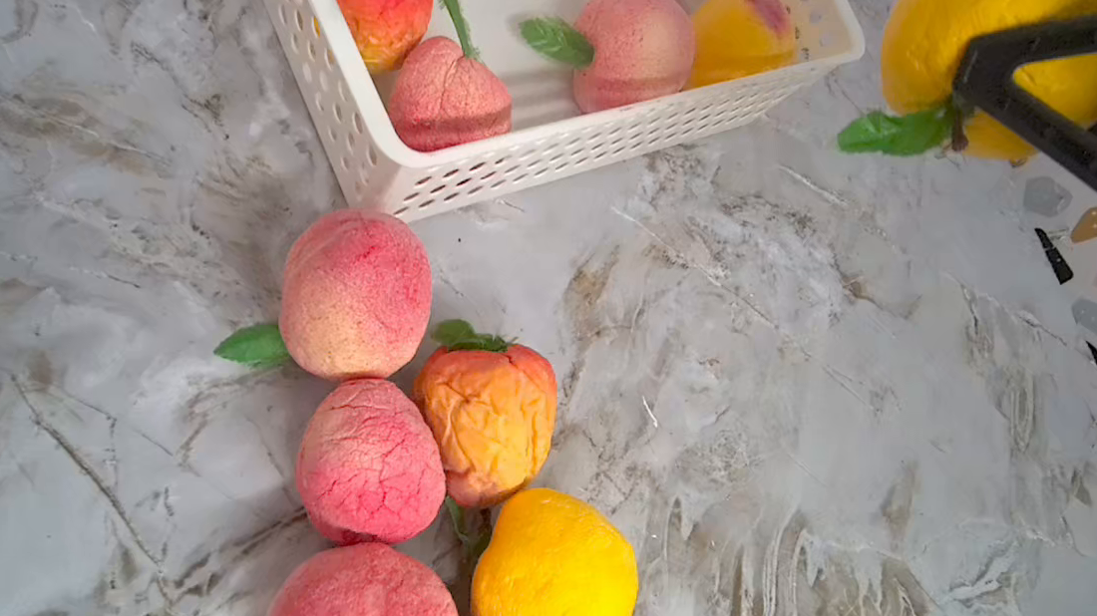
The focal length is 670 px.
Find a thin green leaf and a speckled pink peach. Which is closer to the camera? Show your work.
Thin green leaf: pixel (551, 35), depth ≈ 38.9 cm
Speckled pink peach: pixel (372, 487), depth ≈ 24.6 cm
Comparison: 24.6 < 38.9
Answer: speckled pink peach
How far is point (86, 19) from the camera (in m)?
0.31
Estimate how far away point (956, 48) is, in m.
0.21
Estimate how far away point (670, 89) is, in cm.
37.3
